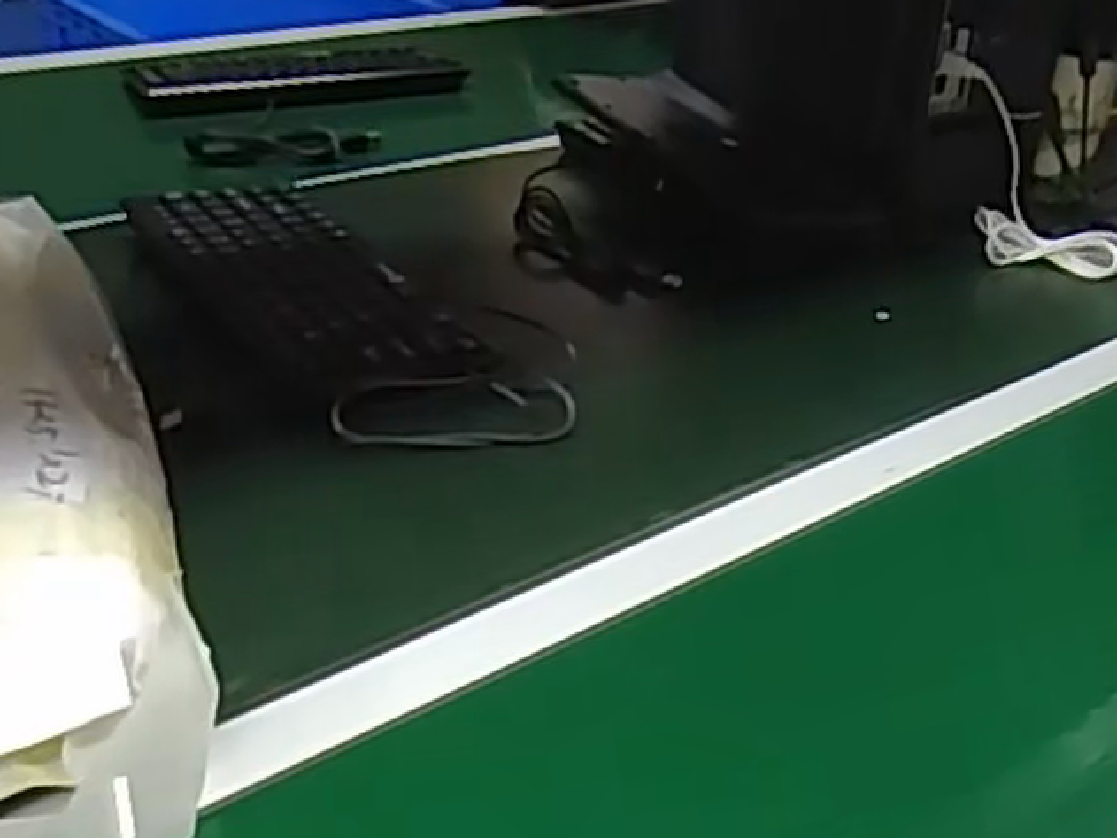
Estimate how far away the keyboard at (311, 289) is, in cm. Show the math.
Opposite edges: (125, 205), (499, 366)
Physical size ≈ 25.5 cm
Apparent size = √((499 − 125)² + (366 − 205)²) = 407 px
Focal length ≈ 1290 px
Depth = focal length × physical size / apparent size = 1290 × 25.5 / 407 = 80.8 cm
